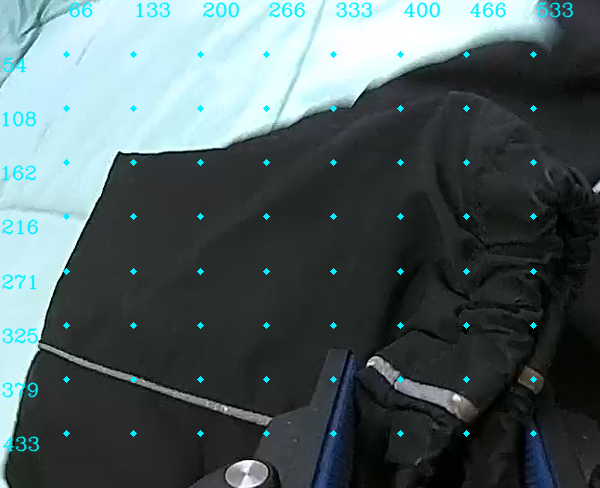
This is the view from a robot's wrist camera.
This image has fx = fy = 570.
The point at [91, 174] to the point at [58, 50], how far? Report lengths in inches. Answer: 13.3 inches or so.
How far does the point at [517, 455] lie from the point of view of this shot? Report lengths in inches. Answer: Estimated at 3.5 inches.
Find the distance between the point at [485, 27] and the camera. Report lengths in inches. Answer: Maybe 10.7 inches.
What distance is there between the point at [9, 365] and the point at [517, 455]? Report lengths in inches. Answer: ~17.0 inches
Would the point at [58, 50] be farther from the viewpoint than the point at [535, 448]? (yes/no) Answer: yes
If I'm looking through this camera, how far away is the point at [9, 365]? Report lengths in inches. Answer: Roughly 16.3 inches from the viewpoint.
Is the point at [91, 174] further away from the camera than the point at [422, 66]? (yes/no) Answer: yes
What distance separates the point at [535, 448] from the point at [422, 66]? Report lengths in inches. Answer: Looks like 8.7 inches.
